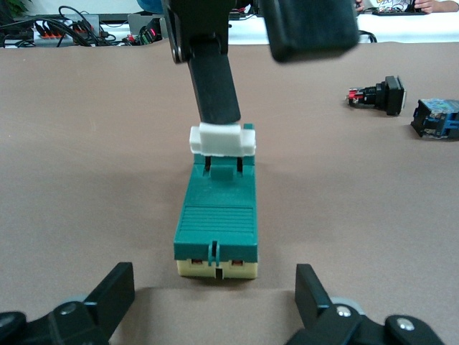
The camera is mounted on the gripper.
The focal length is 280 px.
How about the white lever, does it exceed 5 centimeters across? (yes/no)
no
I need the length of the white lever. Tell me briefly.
It's 4.3 centimeters long.
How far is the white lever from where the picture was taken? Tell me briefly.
Close to 17.1 centimeters.
